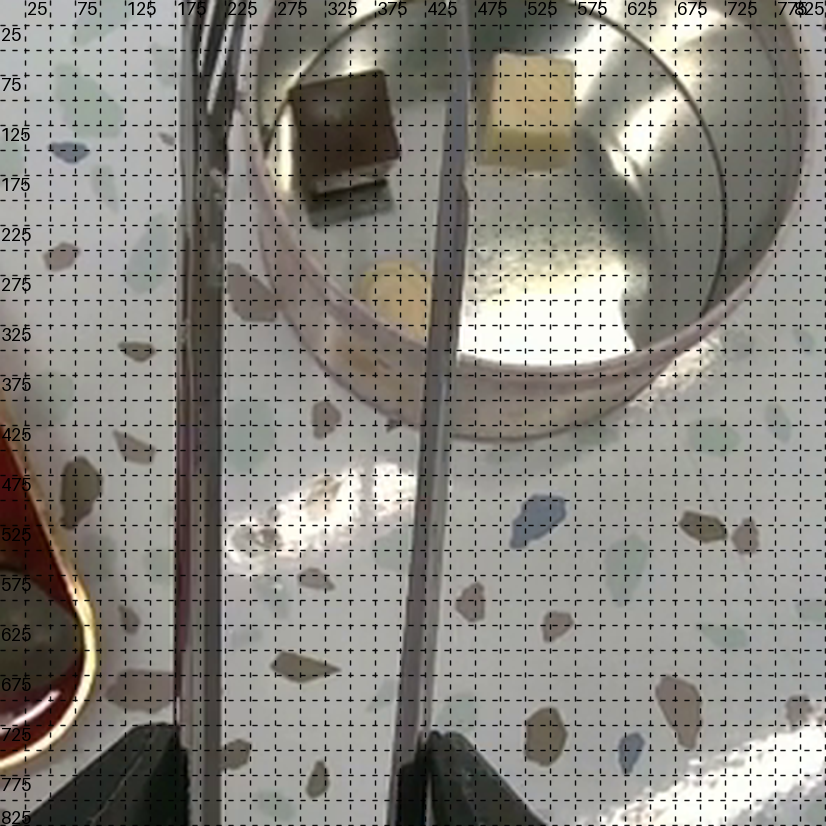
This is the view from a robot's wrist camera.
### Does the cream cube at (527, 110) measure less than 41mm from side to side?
yes

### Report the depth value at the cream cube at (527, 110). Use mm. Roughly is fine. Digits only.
298

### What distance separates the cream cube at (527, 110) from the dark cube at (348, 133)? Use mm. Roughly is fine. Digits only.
50

